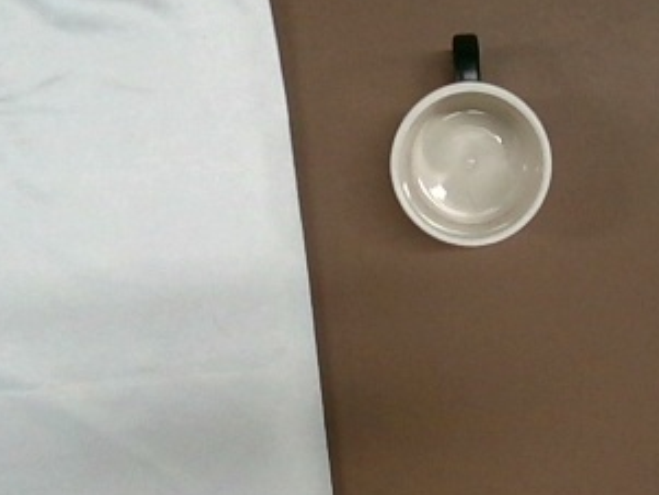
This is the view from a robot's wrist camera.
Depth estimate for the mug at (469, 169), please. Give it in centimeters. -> 57.6 cm.
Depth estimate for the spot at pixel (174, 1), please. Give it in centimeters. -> 59.5 cm.
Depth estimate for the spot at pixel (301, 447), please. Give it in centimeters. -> 61.7 cm.
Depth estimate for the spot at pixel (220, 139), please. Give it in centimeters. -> 60.1 cm.
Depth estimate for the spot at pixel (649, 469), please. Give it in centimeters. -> 57.8 cm.
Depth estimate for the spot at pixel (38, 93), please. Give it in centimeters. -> 61.8 cm.
